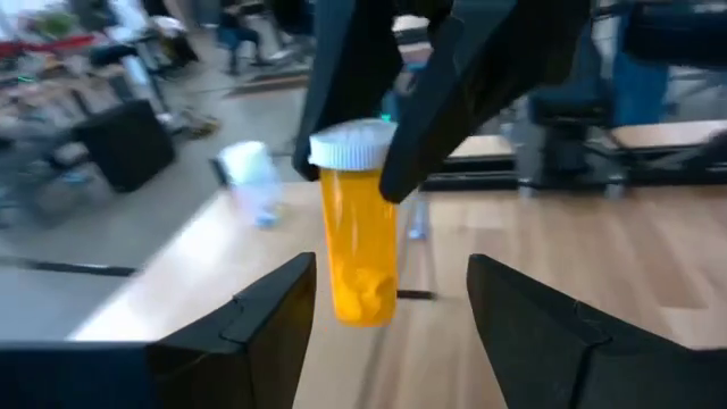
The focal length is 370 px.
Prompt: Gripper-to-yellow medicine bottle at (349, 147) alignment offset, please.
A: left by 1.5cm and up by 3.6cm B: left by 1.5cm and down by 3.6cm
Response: A

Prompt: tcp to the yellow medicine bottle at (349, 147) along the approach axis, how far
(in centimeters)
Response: 0.8cm

